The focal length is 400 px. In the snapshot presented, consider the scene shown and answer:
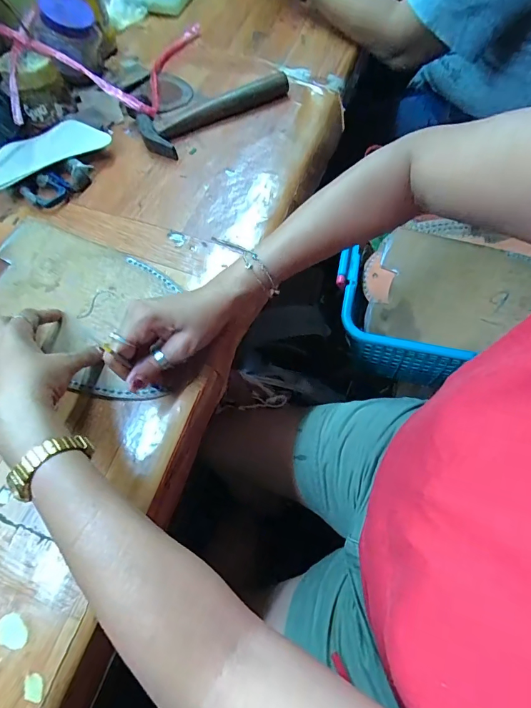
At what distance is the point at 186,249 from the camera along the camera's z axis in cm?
46.5

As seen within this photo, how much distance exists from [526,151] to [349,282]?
0.989 ft

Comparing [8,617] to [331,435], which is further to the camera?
[331,435]

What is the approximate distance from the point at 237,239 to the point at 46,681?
17.21 inches

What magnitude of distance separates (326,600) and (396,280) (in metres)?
0.43

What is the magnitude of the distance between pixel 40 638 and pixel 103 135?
22.26 inches

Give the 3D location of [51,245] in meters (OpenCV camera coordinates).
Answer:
(-0.256, -0.130, 0.481)

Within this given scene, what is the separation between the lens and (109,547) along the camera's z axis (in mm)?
257

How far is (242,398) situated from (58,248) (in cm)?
30.7

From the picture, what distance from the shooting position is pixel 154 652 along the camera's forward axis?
0.23m

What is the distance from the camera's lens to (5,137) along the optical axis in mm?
559

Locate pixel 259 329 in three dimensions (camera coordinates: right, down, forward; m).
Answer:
(-0.012, -0.052, 0.831)

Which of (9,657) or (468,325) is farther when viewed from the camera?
(468,325)

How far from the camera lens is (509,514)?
0.688 ft

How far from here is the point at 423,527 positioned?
25.6cm

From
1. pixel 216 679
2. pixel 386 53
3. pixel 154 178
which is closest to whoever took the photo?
pixel 216 679

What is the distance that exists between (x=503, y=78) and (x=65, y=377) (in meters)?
0.72

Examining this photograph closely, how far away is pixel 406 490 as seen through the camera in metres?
0.29

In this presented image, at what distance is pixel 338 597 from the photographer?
47.4cm

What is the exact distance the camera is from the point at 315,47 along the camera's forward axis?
0.62 m

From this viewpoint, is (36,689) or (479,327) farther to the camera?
(479,327)

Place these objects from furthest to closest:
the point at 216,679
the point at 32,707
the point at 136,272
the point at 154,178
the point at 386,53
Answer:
1. the point at 386,53
2. the point at 154,178
3. the point at 136,272
4. the point at 32,707
5. the point at 216,679

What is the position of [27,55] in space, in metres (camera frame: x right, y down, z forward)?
(-0.311, -0.391, 0.525)
